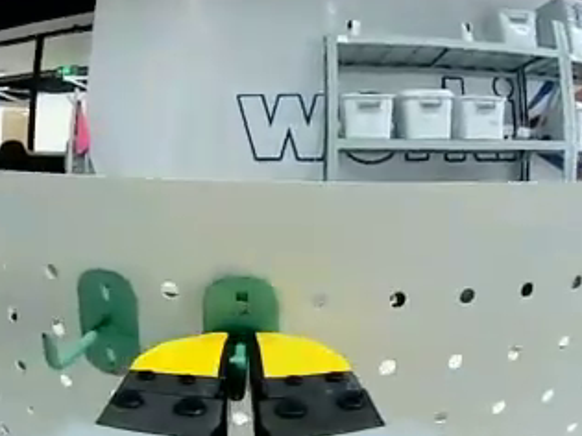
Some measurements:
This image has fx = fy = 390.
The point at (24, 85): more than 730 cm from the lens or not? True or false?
False

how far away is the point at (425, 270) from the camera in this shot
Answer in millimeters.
It's about 124 mm away.

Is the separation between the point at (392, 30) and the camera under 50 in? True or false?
False

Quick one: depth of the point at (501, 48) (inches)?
About 75 in from the camera.

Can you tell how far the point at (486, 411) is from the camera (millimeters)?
The camera is 132 mm from the point at (486, 411).

